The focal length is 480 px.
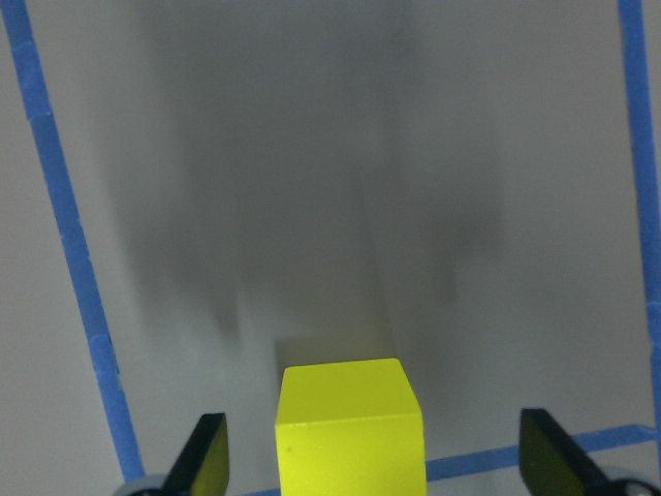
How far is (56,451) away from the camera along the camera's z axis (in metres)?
0.206

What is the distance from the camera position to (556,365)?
208 millimetres

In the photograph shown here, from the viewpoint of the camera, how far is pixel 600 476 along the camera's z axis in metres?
0.110

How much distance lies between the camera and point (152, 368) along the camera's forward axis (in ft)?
0.663

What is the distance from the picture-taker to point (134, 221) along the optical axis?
0.193 meters

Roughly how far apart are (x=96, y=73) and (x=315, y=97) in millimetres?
85

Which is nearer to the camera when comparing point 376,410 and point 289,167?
point 376,410

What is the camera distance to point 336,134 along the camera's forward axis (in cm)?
19.1

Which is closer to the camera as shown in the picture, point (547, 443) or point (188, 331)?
point (547, 443)

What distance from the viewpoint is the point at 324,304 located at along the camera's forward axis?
0.201 m

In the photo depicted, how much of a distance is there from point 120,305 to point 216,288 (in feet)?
0.132

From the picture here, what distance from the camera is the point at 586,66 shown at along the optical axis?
191 mm

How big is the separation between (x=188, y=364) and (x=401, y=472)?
0.320 ft

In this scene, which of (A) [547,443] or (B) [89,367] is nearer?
(A) [547,443]

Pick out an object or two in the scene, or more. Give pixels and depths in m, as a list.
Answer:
- small bright yellow cube (352, 430): 0.159 m

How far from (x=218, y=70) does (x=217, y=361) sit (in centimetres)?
11.8

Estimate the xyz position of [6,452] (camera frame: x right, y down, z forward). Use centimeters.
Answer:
(-14.0, 8.7, 20.5)

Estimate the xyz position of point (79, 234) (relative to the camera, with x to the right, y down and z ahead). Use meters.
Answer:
(-0.102, -0.006, 0.193)
